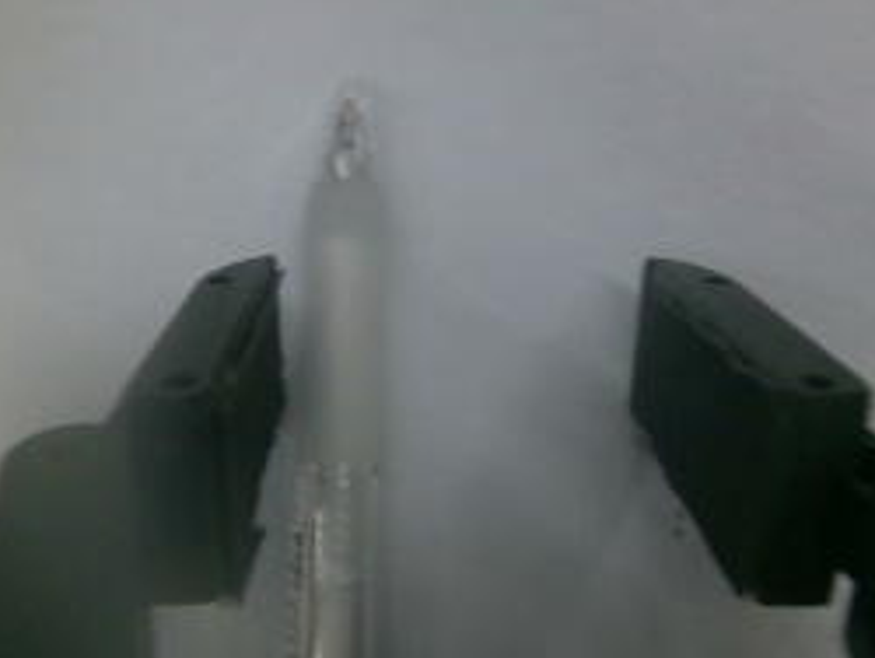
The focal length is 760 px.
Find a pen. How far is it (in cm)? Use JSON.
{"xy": [334, 565], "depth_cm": 9.9}
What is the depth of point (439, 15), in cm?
12.0
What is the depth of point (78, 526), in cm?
5.5
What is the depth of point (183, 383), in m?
0.069
